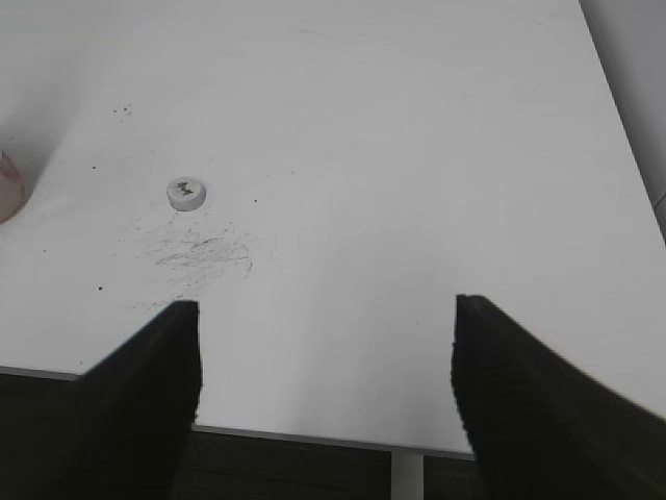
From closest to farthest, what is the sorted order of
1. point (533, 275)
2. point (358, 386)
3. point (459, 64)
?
1. point (358, 386)
2. point (533, 275)
3. point (459, 64)

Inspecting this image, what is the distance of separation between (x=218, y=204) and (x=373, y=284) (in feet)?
0.494

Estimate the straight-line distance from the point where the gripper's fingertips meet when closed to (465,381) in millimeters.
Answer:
32

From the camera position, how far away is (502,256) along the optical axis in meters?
0.423

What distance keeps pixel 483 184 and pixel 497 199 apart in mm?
20

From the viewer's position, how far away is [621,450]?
64 mm

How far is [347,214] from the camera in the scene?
0.440 metres

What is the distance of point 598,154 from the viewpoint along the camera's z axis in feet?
1.636

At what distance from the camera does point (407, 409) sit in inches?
13.65

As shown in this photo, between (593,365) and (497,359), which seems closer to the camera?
(497,359)

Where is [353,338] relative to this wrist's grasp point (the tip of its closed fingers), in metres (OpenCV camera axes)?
(0.014, 0.053, 0.253)

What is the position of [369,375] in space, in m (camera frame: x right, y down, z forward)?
(0.024, 0.101, 0.359)

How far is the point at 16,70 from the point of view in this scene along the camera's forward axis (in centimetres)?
52.3

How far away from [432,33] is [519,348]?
574 millimetres

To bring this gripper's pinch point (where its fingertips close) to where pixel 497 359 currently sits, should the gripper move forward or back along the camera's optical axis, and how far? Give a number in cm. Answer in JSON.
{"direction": "back", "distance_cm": 2.7}

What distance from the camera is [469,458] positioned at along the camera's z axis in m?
0.339

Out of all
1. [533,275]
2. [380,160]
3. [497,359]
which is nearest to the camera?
[497,359]

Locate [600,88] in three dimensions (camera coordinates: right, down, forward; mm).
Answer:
(288, -155, 560)

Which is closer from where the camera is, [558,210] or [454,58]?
[558,210]

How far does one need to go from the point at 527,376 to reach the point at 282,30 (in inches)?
22.55

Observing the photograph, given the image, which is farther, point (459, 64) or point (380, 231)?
point (459, 64)

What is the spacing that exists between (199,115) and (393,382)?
0.315m

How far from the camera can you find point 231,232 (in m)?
0.422

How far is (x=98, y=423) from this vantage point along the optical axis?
72 millimetres

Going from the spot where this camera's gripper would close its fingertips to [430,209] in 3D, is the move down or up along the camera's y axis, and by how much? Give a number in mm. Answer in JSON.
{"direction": "up", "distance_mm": 44}

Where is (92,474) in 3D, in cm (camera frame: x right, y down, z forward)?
(-3.2, 3.2, 6.7)

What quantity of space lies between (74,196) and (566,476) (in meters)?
0.449
